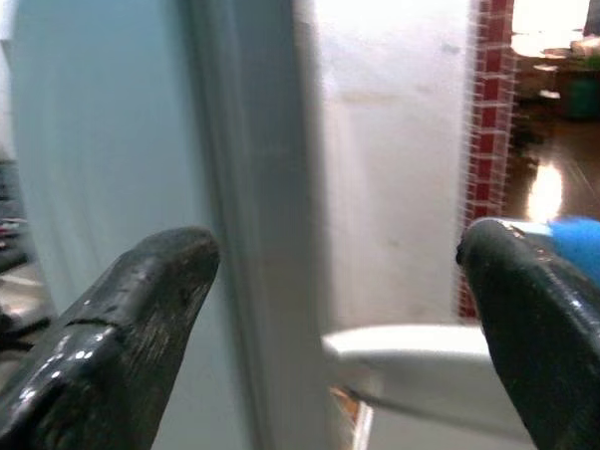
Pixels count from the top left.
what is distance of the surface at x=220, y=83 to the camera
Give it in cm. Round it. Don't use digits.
Twelve centimetres.
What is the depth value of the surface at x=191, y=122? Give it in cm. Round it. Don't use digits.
Twelve centimetres.
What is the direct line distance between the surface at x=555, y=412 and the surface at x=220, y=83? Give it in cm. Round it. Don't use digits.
Eleven centimetres.
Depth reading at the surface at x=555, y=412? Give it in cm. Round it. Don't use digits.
Seven centimetres.
